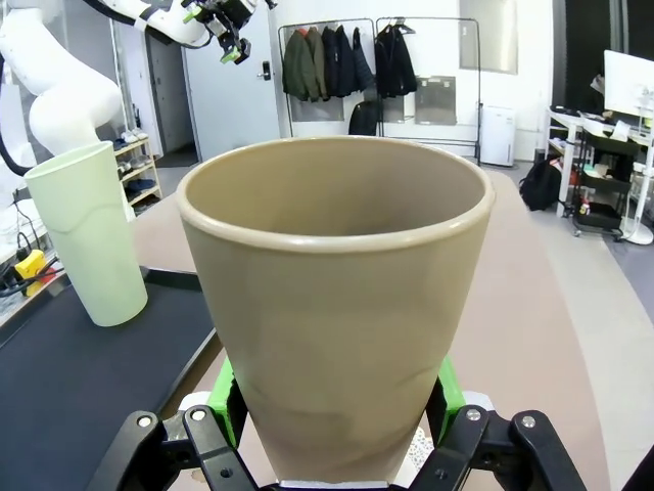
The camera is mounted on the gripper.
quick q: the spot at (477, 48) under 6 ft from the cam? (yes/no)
No.
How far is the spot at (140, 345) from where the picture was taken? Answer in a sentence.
The photo places the spot at (140, 345) at a depth of 0.9 ft.
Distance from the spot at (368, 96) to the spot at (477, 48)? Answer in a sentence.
The spot at (477, 48) and the spot at (368, 96) are 4.0 ft apart.
